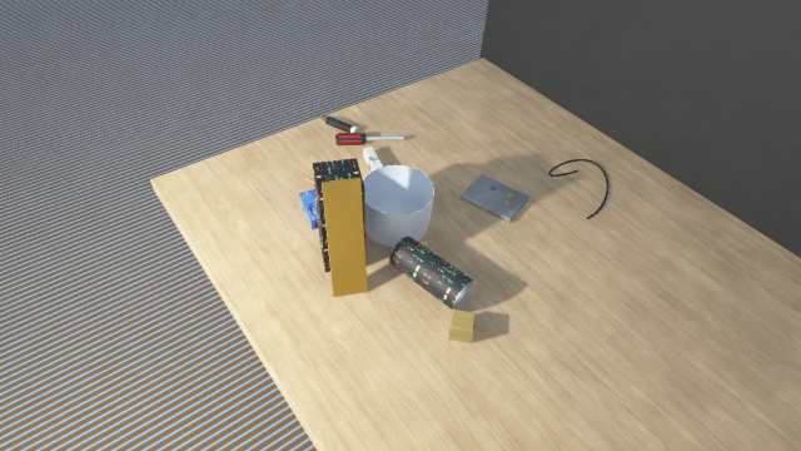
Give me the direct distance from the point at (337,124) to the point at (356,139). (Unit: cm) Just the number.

7

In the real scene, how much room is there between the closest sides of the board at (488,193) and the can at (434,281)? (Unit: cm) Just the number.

16

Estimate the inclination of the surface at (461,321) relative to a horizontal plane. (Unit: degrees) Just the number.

1

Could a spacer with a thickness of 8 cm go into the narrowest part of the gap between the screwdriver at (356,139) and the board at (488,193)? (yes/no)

yes

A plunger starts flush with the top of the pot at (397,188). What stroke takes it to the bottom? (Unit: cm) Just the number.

7

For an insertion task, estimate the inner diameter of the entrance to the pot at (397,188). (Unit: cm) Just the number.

12

